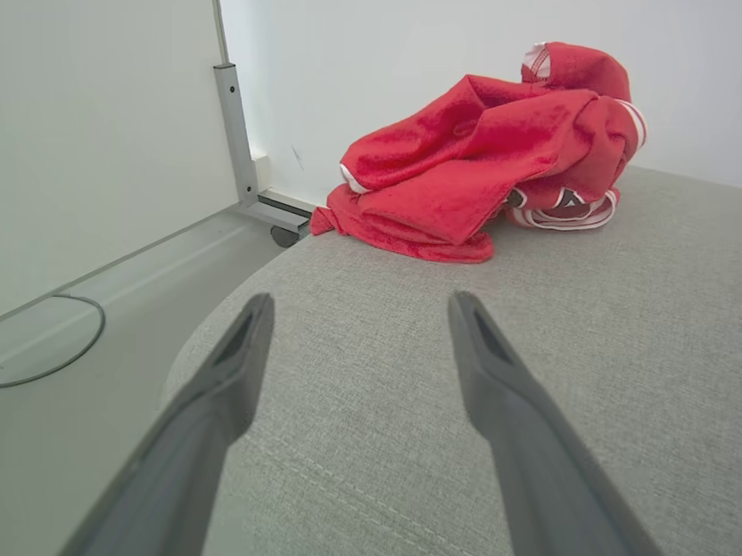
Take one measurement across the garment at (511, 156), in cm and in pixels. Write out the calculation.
Physical span ≈ 27.5 cm
Opposite edges: (311, 231), (637, 109)
Span in pixels = √((637 - 311)² + (231 - 109)²) = 348 px
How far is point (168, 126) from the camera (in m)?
0.836
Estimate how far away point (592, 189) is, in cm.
31.8
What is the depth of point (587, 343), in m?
0.261
